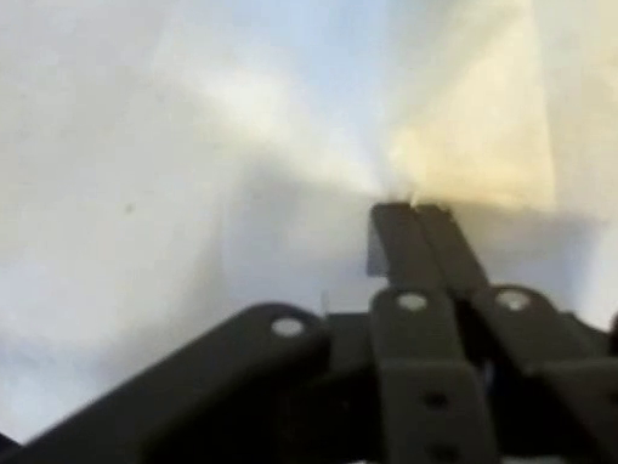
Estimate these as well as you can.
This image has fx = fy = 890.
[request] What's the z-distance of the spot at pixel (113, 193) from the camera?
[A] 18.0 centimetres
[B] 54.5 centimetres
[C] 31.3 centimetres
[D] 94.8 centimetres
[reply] [A]
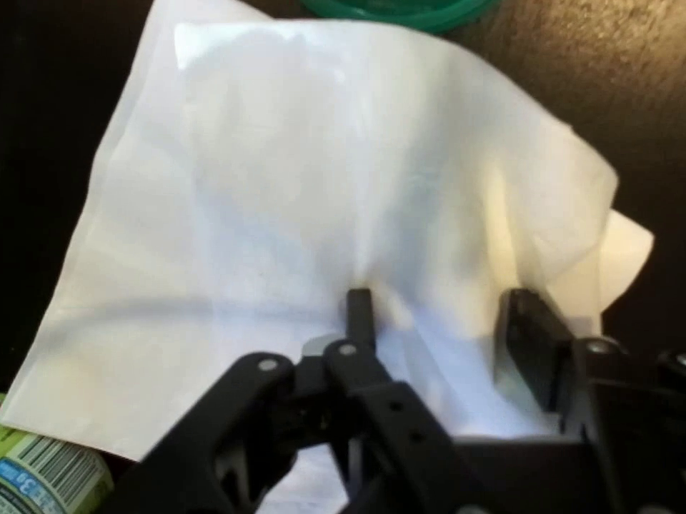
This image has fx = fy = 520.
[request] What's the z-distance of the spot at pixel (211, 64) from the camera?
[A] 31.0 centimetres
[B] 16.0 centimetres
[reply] [B]
